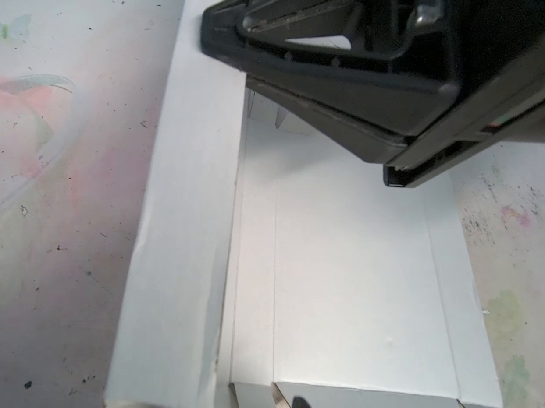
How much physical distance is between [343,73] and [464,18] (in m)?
0.03

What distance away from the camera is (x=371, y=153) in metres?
0.12

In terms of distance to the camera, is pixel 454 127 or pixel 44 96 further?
pixel 44 96

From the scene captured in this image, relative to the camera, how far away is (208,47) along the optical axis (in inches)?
4.31

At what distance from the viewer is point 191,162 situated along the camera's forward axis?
9.7 centimetres

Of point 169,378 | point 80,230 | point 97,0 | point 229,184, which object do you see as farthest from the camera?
point 97,0

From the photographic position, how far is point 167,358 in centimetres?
7.5

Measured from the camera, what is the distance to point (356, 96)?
4.04 inches

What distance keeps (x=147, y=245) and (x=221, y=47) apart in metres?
0.07

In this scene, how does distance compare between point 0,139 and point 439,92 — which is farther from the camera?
point 0,139

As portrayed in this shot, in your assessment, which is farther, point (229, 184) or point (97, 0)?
point (97, 0)

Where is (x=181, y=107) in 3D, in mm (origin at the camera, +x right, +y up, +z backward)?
(-33, 31, -103)

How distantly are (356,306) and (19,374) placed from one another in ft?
0.74

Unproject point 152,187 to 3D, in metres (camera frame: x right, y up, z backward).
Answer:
(-0.039, 0.005, -0.092)

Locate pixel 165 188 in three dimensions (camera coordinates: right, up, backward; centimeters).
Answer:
(-3.5, 0.5, -9.2)

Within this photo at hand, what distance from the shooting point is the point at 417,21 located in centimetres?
9.9

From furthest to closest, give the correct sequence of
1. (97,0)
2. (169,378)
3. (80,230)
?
(97,0) > (80,230) > (169,378)

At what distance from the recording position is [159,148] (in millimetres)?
97

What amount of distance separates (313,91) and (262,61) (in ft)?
0.06

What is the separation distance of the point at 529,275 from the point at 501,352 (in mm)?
76

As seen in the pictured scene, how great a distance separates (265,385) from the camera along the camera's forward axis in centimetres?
18.2

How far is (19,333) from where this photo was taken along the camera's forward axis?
148 millimetres
